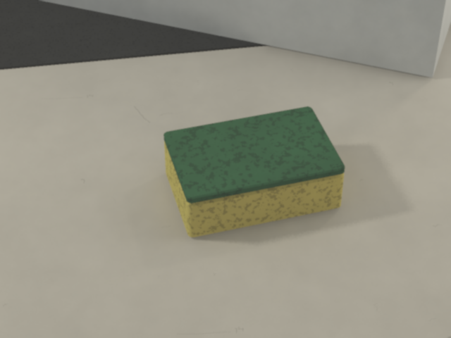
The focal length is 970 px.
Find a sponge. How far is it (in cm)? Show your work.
Position in the image: (252, 170)
Edge pixels: (170, 186), (337, 153)
Span in pixels = sqrt((337 - 170)^2 + (186 - 153)^2) = 170 px
Actual span: about 12.1 cm
Depth = focal length * actual span / span in pixels = 970 * 12.1 / 170 = 69.0 cm
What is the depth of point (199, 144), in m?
0.69
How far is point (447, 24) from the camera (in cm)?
85.2
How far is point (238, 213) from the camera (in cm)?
67.5
